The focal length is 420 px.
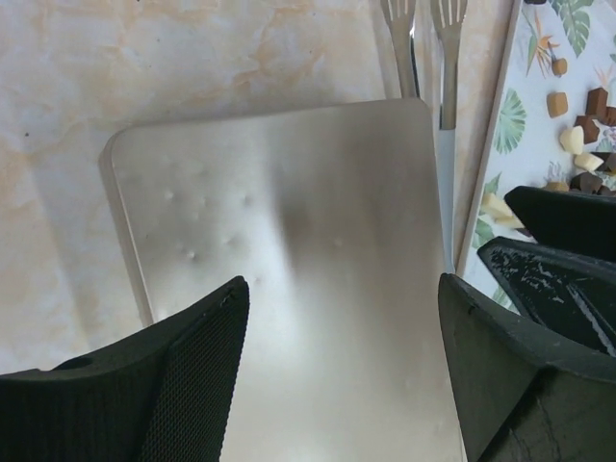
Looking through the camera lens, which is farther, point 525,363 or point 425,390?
point 425,390

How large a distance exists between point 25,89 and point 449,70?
0.334m

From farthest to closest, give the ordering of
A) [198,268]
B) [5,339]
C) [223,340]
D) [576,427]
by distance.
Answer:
[5,339], [198,268], [223,340], [576,427]

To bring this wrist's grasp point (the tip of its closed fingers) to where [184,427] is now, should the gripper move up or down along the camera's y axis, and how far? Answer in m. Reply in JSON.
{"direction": "down", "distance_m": 0.023}

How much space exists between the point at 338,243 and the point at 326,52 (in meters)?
0.161

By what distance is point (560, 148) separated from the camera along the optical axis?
1.559 ft

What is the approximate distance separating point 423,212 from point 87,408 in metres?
0.266

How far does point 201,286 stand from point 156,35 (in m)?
0.163

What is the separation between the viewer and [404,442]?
306mm

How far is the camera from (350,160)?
0.869ft

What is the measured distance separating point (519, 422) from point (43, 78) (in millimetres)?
279

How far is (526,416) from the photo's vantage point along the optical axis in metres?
0.074

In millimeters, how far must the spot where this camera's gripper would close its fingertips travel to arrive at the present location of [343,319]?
128

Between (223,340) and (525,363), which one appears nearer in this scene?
(525,363)

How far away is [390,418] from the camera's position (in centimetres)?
29.7

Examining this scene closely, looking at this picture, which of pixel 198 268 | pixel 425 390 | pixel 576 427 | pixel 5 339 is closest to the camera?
pixel 576 427

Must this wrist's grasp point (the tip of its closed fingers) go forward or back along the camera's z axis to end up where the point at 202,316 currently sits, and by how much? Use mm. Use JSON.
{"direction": "back", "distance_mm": 43}

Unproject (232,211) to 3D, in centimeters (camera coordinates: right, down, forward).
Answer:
(-4.1, -1.1, 23.1)

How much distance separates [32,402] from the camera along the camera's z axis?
5.0 centimetres

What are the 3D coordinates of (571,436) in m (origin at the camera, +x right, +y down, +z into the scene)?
(0.040, 0.031, 0.060)

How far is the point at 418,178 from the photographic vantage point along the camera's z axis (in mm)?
291

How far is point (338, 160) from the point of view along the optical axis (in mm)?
261

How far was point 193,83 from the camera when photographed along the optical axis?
28.1 cm

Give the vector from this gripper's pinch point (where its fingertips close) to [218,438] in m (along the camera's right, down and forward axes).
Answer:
(-0.037, 0.037, -0.034)

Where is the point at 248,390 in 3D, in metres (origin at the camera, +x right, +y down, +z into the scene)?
(-0.033, 0.091, 0.241)

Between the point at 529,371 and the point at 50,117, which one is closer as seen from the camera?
the point at 529,371

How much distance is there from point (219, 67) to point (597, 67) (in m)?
0.502
